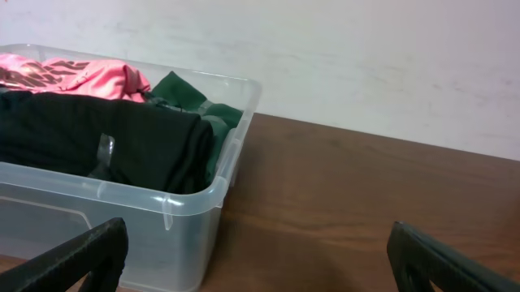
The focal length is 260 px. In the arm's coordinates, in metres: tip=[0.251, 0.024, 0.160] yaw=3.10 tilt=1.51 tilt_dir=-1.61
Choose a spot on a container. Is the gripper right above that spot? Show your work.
Container: at (57, 203)
Going straight down, the gripper lands: below the image
Gap right in the image ≈ -0.142 m
Gap up in the image ≈ 0.078 m
Image right, in the arm's axes = (cos(yaw), sin(yaw)) = (cos(3.10), sin(3.10)) = (-0.999, 0.042)
Image up, in the arm's axes = (-sin(yaw), cos(yaw)) = (-0.042, -0.999)
Move = gap right · image right + gap up · image up = -0.142 · (-0.999, 0.042) + 0.078 · (-0.042, -0.999) = (0.139, -0.084) m
New position = tip + move = (0.251, 0.024) + (0.139, -0.084) = (0.390, -0.060) m
Distance to move = √(0.139² + (-0.084)²) = 0.162 m
Lined up (within 0.02 m)? 0.162 ≥ 0.02, so no
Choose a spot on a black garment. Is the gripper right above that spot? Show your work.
Black garment: at (54, 124)
Going straight down, the gripper lands: below the image
Gap right in the image ≈ -0.178 m
Gap up in the image ≈ 0.142 m
Image right, in the arm's axes = (cos(yaw), sin(yaw)) = (cos(3.10), sin(3.10)) = (-0.999, 0.042)
Image up, in the arm's axes = (-sin(yaw), cos(yaw)) = (-0.042, -0.999)
Move = gap right · image right + gap up · image up = -0.178 · (-0.999, 0.042) + 0.142 · (-0.042, -0.999) = (0.172, -0.149) m
New position = tip + move = (0.251, 0.024) + (0.172, -0.149) = (0.423, -0.125) m
Distance to move = √(0.172² + (-0.149)²) = 0.228 m
Lined up (within 0.02 m)? 0.228 ≥ 0.02, so no
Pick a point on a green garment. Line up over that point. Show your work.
Green garment: at (174, 89)
Going straight down, the gripper lands: below the image
Gap right in the image ≈ -0.114 m
Gap up in the image ≈ 0.280 m
Image right, in the arm's axes = (cos(yaw), sin(yaw)) = (cos(3.10), sin(3.10)) = (-0.999, 0.042)
Image up, in the arm's axes = (-sin(yaw), cos(yaw)) = (-0.042, -0.999)
Move = gap right · image right + gap up · image up = -0.114 · (-0.999, 0.042) + 0.280 · (-0.042, -0.999) = (0.102, -0.285) m
New position = tip + move = (0.251, 0.024) + (0.102, -0.285) = (0.353, -0.261) m
Distance to move = √(0.102² + (-0.285)²) = 0.303 m
Already lined up (within 0.02 m)? 0.303 ≥ 0.02, so no
